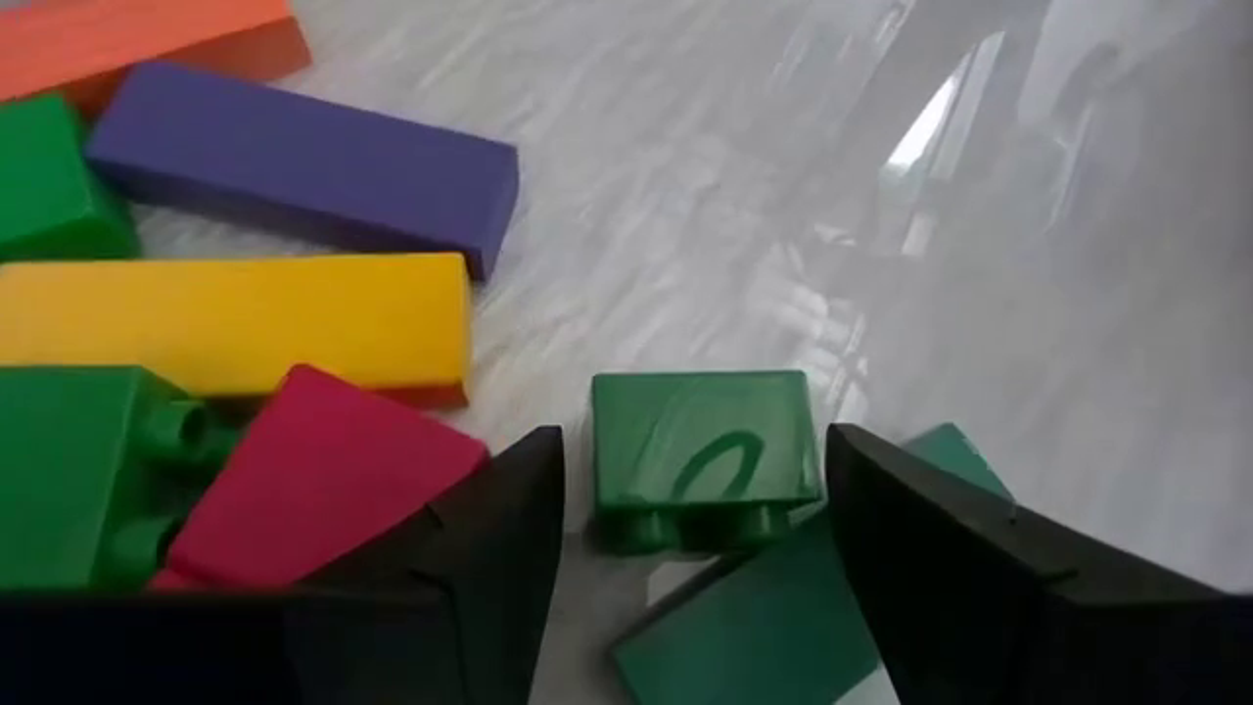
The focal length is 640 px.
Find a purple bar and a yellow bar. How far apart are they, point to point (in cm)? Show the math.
Purple bar: at (216, 145), depth ≈ 11.7 cm
Yellow bar: at (359, 314), depth ≈ 10.7 cm
Gap in the image plane ≈ 4.5 cm
Depth gap = 11.7 - 10.7 = 1.0 cm
Distance = √(gap in the image plane² + depth gap²) = √(4.5² + 1.0²) = 4.6 cm
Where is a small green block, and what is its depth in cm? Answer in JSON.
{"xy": [114, 447], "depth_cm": 8.1}
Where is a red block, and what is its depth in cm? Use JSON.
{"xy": [341, 463], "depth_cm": 8.5}
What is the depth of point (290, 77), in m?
0.143
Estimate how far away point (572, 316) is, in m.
0.130
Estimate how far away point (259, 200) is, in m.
0.116
